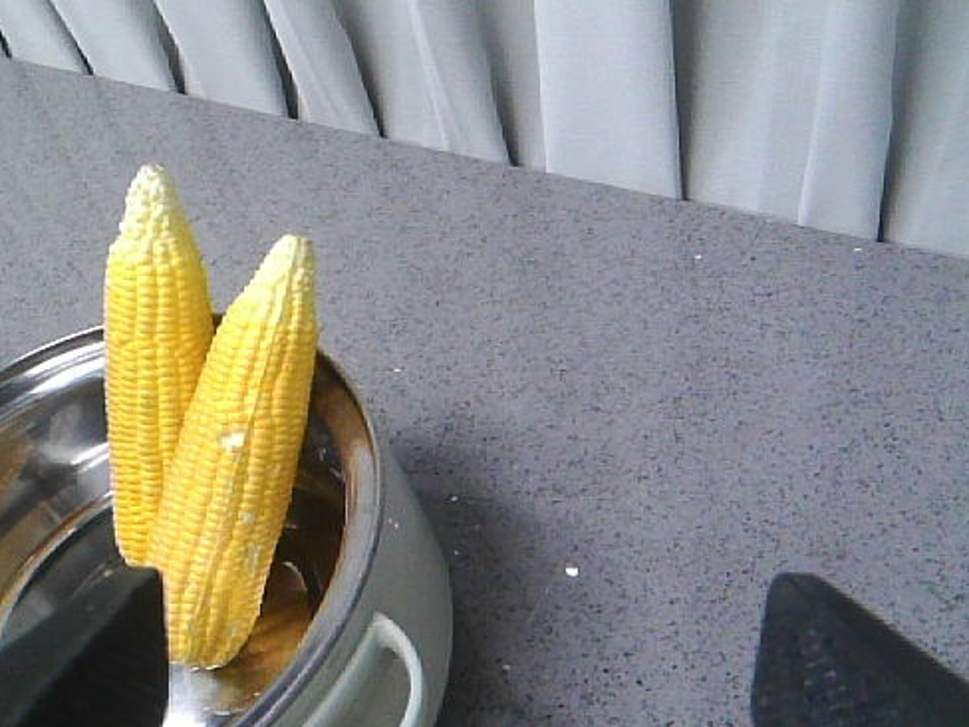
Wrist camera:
Operator: Quick check: the corn cob located at (x=229, y=483) wider than 6 cm?
A) No
B) Yes
Robot: A
Operator: Please report the distance between the lens and the corn cob located at (x=229, y=483).
A) 19.1 cm
B) 37.8 cm
C) 9.7 cm
D) 4.9 cm
Robot: B
